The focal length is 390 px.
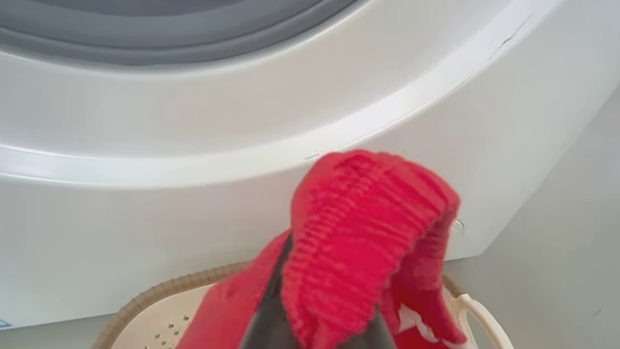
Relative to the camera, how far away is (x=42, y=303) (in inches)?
14.44

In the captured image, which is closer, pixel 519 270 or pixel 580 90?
pixel 580 90

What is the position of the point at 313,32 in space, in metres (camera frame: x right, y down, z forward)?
(0.002, -0.080, 0.221)

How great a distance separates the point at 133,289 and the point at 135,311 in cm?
8.7

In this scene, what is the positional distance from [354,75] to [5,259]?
299 millimetres

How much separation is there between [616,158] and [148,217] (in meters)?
0.742

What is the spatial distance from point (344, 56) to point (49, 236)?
24.8 centimetres

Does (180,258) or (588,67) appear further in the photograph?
(180,258)

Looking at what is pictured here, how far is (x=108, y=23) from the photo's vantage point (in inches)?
8.14

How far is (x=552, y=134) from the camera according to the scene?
0.983 feet

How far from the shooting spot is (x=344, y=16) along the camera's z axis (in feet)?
0.707

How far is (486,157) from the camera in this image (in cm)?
30.7

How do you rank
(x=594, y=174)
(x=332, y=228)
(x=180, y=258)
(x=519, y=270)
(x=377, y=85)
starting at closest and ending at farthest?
(x=332, y=228) → (x=377, y=85) → (x=180, y=258) → (x=519, y=270) → (x=594, y=174)

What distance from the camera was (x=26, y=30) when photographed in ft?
0.635

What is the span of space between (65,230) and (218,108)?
0.496 ft

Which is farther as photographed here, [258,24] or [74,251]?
[74,251]

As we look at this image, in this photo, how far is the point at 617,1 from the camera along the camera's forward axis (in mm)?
210

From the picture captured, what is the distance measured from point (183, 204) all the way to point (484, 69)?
8.87 inches

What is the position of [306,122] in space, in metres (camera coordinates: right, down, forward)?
(-0.002, -0.035, 0.266)

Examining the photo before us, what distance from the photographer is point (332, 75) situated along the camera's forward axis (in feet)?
0.799

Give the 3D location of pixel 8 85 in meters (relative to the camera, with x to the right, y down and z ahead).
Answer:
(-0.161, -0.048, 0.211)

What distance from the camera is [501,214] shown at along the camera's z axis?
0.396 m

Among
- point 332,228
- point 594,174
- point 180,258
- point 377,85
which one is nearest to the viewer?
point 332,228
